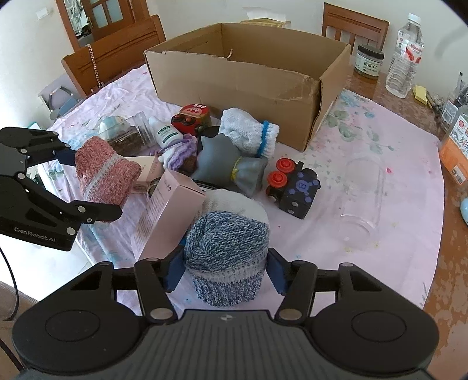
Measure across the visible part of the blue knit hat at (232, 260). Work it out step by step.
Physical span ≈ 4.8 cm
Endpoints: (184, 252), (264, 266)
Span in pixels = √((264 − 184)² + (266 − 252)²) = 81 px
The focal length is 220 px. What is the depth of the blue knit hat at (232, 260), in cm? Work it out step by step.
Depth = focal length × physical span / span in pixels = 220 × 4.8 / 81 = 13.0 cm
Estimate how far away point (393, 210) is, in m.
0.20
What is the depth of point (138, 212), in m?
0.23
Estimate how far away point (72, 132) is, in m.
0.36
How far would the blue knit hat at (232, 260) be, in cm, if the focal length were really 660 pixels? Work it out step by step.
Depth = focal length × physical span / span in pixels = 660 × 4.8 / 81 = 39.1 cm
